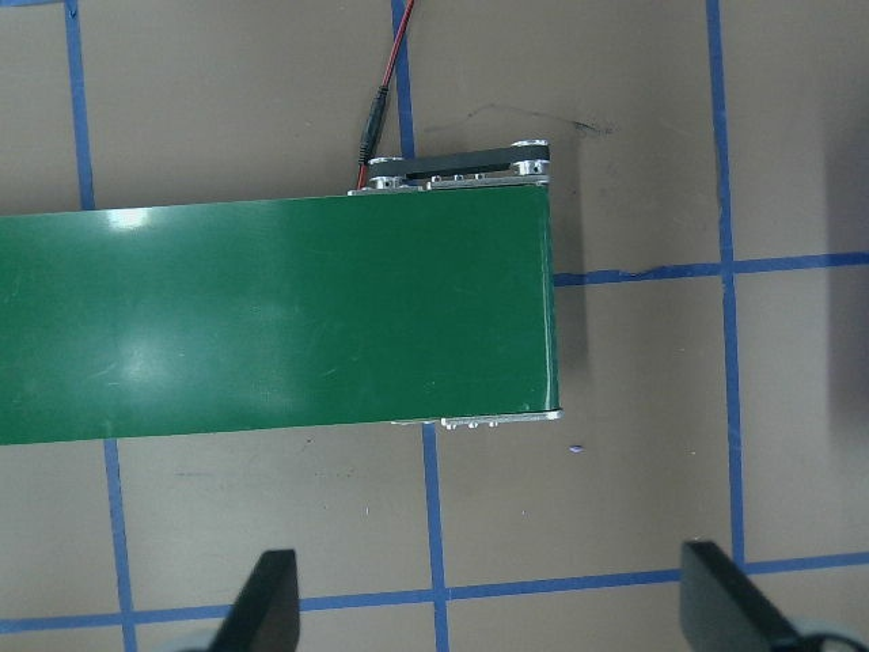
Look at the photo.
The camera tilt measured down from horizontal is 86°.
